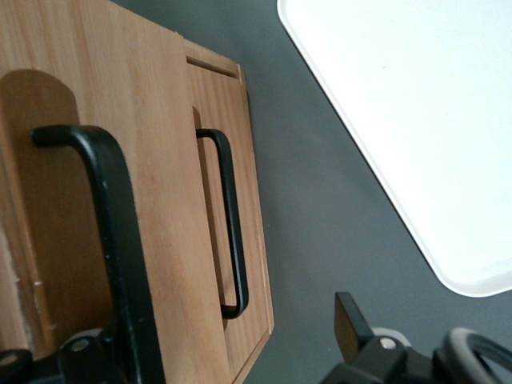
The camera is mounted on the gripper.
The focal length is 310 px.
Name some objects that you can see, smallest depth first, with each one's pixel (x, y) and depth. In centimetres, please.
wooden cabinet: [100, 63]; 16.2 cm
white plastic tray: [423, 88]; 30.0 cm

